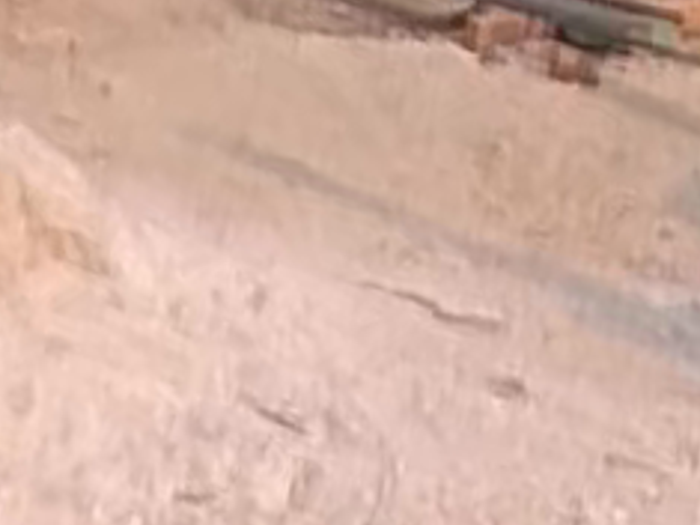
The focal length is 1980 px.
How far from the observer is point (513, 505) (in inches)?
65.25

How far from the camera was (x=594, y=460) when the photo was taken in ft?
5.863

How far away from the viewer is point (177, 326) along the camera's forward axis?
2052 mm

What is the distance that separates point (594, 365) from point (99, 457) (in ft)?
1.799

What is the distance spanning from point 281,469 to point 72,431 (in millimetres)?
193

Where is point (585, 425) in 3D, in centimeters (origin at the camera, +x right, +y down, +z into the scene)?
(22.0, 15.2, 187.1)

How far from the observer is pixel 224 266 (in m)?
2.251

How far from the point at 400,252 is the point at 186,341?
0.527m

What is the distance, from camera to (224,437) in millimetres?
1813

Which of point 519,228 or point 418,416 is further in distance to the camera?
point 519,228

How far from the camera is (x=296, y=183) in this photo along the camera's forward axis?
277.7 cm

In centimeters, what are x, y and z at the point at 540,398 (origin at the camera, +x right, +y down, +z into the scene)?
(18.4, 13.1, 192.6)

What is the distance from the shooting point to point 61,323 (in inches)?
78.05

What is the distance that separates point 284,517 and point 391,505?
9.3cm

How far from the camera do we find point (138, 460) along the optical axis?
1.773 meters

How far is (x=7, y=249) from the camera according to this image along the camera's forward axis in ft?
6.727

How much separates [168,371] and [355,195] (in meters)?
0.808

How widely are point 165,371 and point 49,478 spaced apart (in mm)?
255

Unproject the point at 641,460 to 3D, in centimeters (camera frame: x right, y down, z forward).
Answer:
(25.9, 17.6, 177.4)
